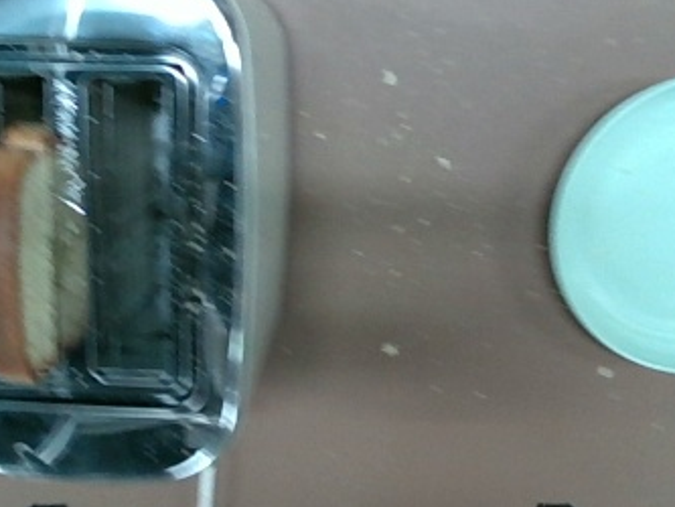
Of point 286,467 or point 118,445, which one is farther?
point 286,467

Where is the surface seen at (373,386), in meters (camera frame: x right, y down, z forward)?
(0.026, 0.093, 0.558)

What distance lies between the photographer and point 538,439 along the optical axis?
0.564 meters

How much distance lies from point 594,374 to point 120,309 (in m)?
0.338

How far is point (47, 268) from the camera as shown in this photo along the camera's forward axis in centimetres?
34.5

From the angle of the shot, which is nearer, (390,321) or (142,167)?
(142,167)

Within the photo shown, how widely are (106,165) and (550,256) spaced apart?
305 millimetres

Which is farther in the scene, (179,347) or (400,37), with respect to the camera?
(400,37)

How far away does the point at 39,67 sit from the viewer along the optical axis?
0.332 meters

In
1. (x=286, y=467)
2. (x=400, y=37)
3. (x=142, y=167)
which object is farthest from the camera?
(x=286, y=467)

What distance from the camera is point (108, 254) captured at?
0.371 metres

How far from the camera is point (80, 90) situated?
13.22 inches

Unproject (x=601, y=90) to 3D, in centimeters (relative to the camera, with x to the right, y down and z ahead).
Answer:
(17.1, -10.6, 50.1)

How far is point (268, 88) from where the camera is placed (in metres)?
0.403

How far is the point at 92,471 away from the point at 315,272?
20.9 cm

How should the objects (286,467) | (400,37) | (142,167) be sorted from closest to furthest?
(142,167)
(400,37)
(286,467)

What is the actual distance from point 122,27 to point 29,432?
193 millimetres

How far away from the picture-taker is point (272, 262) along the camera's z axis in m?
0.455

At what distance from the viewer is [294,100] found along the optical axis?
1.675 feet

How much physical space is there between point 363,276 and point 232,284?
0.639ft

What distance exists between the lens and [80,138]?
0.343m

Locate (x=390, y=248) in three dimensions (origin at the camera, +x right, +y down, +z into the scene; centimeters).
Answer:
(3.6, -0.4, 53.2)

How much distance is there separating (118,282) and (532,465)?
0.342 metres
